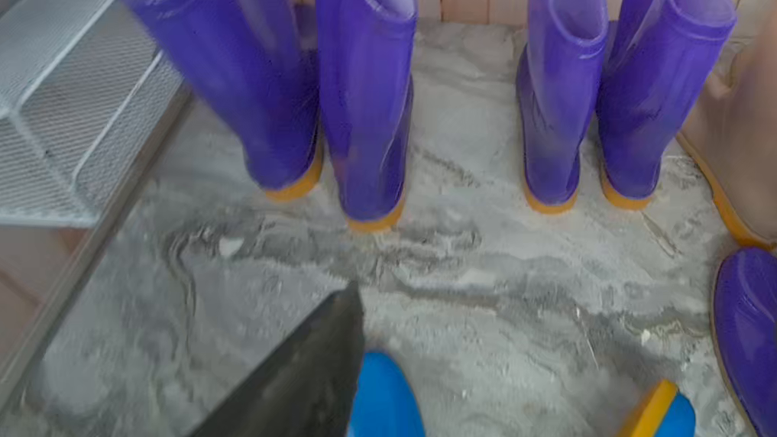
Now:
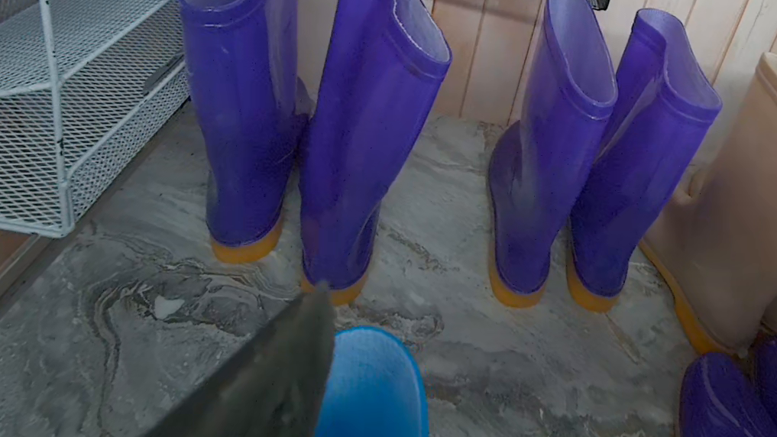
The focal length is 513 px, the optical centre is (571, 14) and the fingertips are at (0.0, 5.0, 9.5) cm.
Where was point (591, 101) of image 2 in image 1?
[577, 40]
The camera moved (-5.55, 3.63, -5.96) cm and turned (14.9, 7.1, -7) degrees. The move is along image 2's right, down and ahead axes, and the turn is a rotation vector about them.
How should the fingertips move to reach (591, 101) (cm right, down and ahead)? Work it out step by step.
Same point in image 1: (577, 40)
Lens distortion: small
Without the rotation = (577, 40) rotated by (-14.9, -7.1, 7) degrees = (500, 176)
Disparity in x = 500 - 591 = -91 px
Pixels from centre = 500 - 571 = -71 px
Depth = (focal length · move right - pixels from centre · move ahead) / disparity = (513 · (-5.55) - (-71) · (-5.96)) / (-91) = (-2847.15 - 423.16) / (-91) = -3270.31 / (-91) = 35.9 cm
Right of the camera ≈ 1.4 cm
Down from the camera ≈ 5.7 cm
From the fingertips = (right, down, depth) - fingertips = (1.4, 5.7, 35.9) - (0.0, 5.0, 9.5) = (1.4, 0.7, 26.4) cm
If I closed now, would that point be between the fingertips? no
